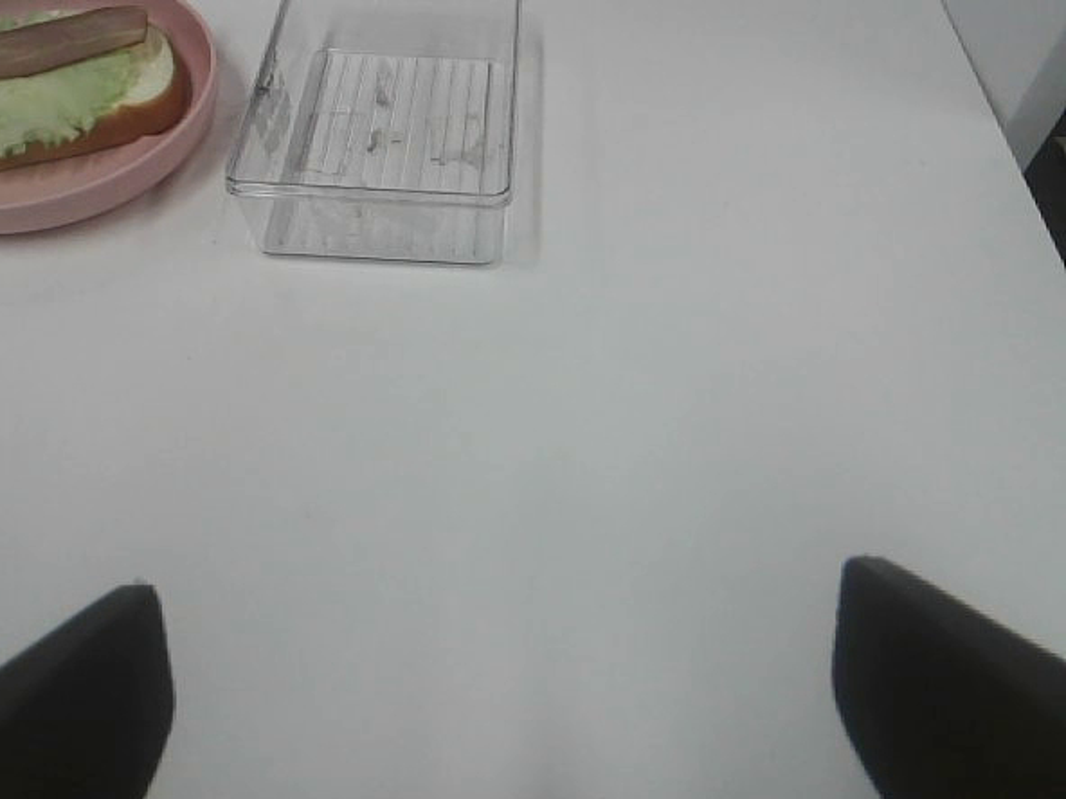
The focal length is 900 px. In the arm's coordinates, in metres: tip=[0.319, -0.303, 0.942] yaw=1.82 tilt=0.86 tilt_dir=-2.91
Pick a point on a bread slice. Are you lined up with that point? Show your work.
Bread slice: pixel (152, 107)
Where the gripper would land if lowered vertically: (462, 792)
Gap right in the image ≈ -0.168 m
Gap up in the image ≈ 0.340 m
Image right, in the arm's axes = (cos(yaw), sin(yaw)) = (cos(1.82), sin(1.82)) = (-0.247, 0.969)
Image up, in the arm's axes = (-sin(yaw), cos(yaw)) = (-0.969, -0.247)
Move = gap right * image right + gap up * image up = -0.168 * (-0.247, 0.969) + 0.340 * (-0.969, -0.247) = (-0.288, -0.247) m
Goal = tip + move = (0.319, -0.303) + (-0.288, -0.247) = (0.031, -0.550) m
Length of the move = sqrt((-0.288)^2 + (-0.247)^2) = 0.379 m
Lined up (within 0.02 m)? 0.379 >= 0.02, so no
